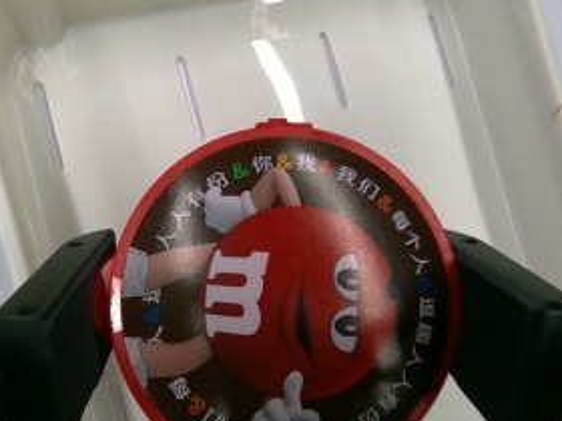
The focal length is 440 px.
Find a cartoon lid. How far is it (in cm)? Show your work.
Location: (286, 311)
Edge pixels: (115, 291), (456, 291)
Size in pixels = 456 − 115 = 341 px
Actual size ≈ 6.1 cm
Depth = focal length × actual size ÷ size in pixels = 440 × 6.1 ÷ 341 = 7.9 cm
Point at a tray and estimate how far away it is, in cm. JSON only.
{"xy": [113, 73], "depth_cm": 17.0}
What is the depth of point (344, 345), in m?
0.076
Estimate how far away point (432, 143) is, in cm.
19.4
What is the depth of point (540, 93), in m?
0.170
